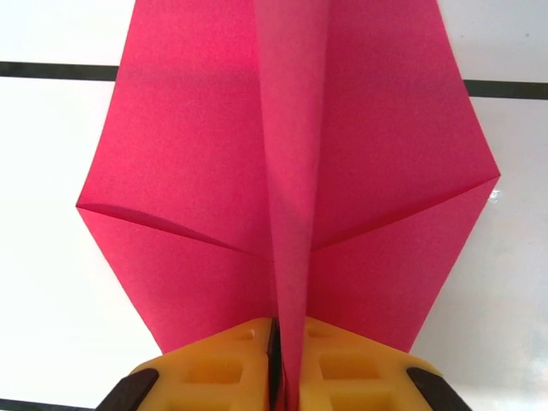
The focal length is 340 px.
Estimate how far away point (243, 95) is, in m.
0.087
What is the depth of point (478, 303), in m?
0.090
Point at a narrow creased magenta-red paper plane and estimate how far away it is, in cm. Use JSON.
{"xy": [294, 166], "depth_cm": 8.8}
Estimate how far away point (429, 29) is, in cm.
8.2
